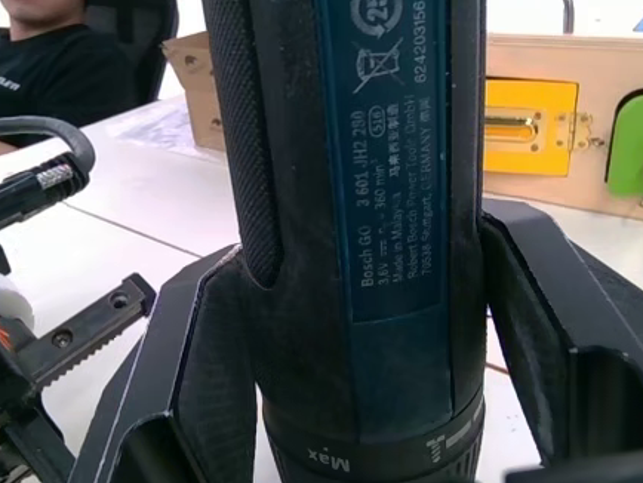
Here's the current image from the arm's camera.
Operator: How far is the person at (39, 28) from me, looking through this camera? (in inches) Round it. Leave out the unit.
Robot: 39
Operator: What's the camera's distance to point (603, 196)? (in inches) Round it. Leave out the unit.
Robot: 17
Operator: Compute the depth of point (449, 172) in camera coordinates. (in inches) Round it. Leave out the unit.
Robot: 3
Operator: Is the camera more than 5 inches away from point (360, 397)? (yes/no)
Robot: No.
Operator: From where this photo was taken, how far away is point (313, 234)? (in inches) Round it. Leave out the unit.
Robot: 3
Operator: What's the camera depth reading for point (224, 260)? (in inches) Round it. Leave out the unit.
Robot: 4
